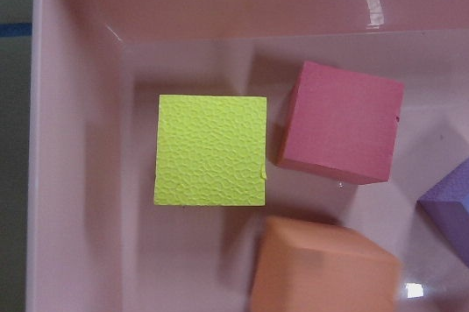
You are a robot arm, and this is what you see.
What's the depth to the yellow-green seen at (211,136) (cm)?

22.9 cm.

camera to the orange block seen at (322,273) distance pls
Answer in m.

0.204 m.

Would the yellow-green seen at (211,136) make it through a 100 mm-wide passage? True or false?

True.

